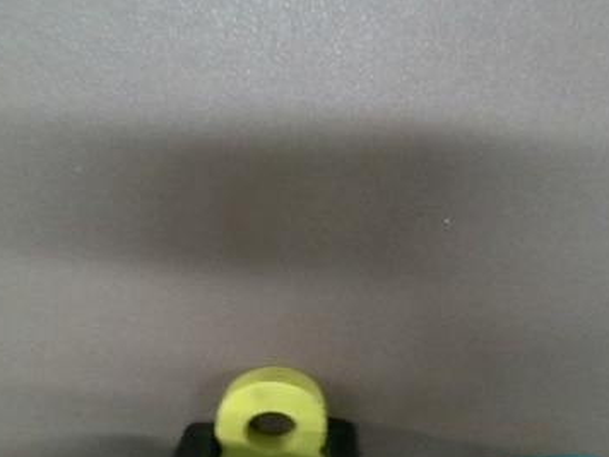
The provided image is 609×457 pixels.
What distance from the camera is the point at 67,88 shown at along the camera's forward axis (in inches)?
5.51

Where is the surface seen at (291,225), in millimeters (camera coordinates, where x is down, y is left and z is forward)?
(-1, 3, 147)

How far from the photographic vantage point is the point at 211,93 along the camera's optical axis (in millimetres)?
141

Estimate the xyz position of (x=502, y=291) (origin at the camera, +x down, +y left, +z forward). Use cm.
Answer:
(1.4, -4.5, 15.1)

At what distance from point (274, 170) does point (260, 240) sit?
0.02 metres

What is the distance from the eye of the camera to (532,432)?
6.27 inches

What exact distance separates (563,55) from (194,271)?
93 millimetres

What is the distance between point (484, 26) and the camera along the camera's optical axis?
5.43 inches

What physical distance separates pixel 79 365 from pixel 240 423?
4.0 cm

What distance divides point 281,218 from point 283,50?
36mm

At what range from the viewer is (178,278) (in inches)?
5.89

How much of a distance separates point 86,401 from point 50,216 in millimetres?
44

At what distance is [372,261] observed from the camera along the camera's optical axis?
0.15m

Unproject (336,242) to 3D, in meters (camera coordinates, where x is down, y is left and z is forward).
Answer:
(0.003, -0.007, 0.148)

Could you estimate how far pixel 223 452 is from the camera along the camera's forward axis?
0.495ft

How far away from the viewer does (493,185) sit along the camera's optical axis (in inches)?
5.74

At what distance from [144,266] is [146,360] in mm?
23

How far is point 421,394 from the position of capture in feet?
0.51
